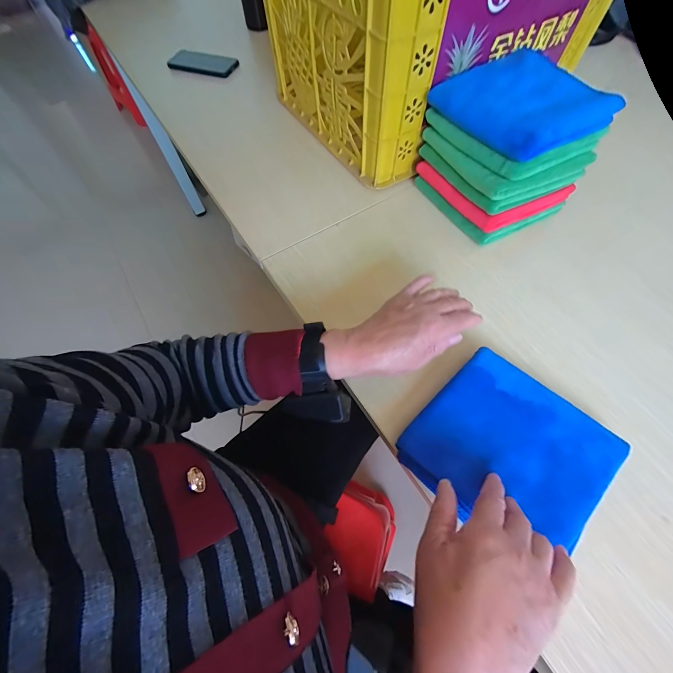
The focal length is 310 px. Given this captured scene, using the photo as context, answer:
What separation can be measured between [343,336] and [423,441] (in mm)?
134

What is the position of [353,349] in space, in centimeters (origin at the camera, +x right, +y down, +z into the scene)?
(1.7, 1.3, 31.2)

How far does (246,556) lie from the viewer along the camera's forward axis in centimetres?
19.7

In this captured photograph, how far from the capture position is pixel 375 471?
1061 millimetres

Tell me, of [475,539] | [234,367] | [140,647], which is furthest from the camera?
[234,367]

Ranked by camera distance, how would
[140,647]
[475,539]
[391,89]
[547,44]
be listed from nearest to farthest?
[140,647]
[475,539]
[391,89]
[547,44]

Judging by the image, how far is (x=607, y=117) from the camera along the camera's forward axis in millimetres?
392

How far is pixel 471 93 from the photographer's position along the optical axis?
41.5cm

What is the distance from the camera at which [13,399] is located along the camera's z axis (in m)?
0.157

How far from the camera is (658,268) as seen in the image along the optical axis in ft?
1.478

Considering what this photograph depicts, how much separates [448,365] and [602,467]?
0.170 m

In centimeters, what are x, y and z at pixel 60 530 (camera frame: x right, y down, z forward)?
(-12.8, 9.0, 14.5)

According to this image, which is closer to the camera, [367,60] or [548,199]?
[367,60]

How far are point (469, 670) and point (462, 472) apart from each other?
14.8 cm

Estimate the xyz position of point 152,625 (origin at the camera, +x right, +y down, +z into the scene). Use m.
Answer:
(-0.086, 0.134, 0.146)

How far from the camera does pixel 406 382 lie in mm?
379

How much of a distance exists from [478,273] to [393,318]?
0.189 meters

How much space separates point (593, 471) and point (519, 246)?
1.020 ft

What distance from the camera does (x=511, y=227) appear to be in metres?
0.471

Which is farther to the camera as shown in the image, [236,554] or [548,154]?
[548,154]

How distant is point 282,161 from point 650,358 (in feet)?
2.104

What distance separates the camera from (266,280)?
1.882m

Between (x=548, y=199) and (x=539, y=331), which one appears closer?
(x=539, y=331)
